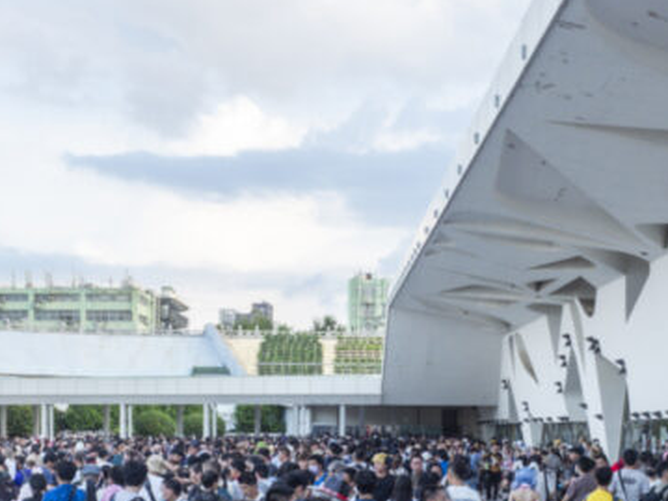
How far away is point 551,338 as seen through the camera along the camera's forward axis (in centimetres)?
4100

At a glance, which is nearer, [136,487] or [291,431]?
[136,487]

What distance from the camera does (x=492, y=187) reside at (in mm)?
23872

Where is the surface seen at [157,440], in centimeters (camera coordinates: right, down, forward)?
(-529, 567, 3779)

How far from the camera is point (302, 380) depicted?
5751 cm

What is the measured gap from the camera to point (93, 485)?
10.6m

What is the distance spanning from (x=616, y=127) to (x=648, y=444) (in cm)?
1481

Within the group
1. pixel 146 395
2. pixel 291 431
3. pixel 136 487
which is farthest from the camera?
pixel 291 431

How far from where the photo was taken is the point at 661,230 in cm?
2447

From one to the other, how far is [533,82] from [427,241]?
15569 mm

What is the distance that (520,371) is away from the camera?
1927 inches

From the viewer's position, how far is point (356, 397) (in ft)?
186

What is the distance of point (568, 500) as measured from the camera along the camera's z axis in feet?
46.5

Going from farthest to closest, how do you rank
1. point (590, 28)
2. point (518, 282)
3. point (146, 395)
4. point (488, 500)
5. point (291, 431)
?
point (291, 431) → point (146, 395) → point (518, 282) → point (488, 500) → point (590, 28)

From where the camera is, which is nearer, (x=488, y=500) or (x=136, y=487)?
(x=136, y=487)

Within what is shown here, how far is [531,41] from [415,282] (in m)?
25.7

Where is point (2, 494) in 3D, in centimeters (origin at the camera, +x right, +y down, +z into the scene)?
(-345, 254, 1316)

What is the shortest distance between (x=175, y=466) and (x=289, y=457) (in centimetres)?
420

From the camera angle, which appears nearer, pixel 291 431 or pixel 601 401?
pixel 601 401

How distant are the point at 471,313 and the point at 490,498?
18.8 metres

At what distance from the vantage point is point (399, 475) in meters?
11.1

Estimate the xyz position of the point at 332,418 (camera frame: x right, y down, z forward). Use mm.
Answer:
(-106, 8921, 67532)

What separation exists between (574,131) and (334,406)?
166 feet
